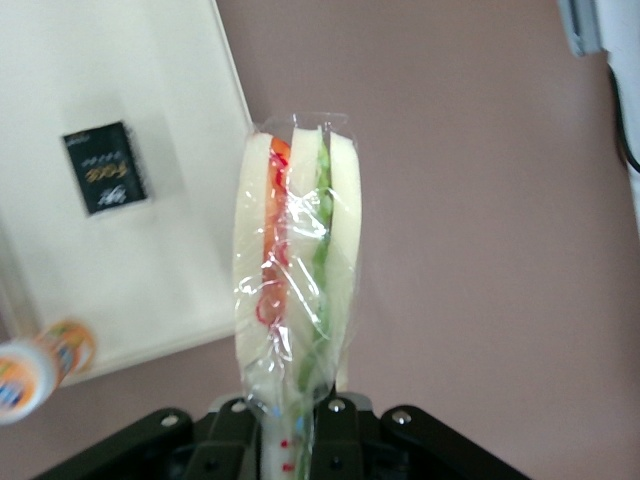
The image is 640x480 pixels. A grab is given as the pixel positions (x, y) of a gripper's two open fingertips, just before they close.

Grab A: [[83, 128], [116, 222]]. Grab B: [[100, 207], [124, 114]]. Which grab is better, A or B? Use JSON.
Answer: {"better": "A", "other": "finger_hits_object"}

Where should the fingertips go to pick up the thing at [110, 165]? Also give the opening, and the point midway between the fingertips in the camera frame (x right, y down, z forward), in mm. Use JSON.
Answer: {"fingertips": [[63, 172], [159, 149]], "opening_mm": 88, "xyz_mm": [-195, -73, 351]}

